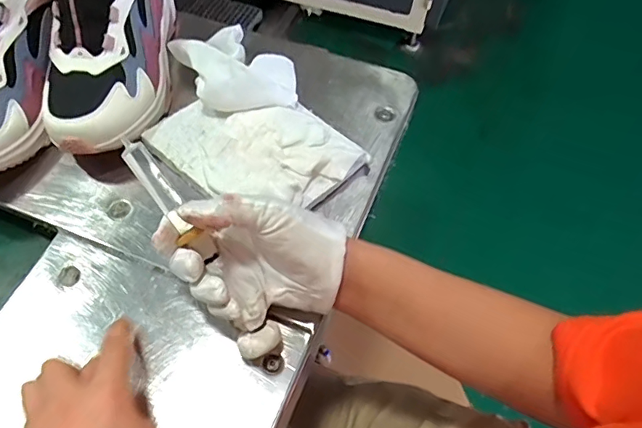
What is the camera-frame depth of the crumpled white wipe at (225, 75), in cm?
46.1
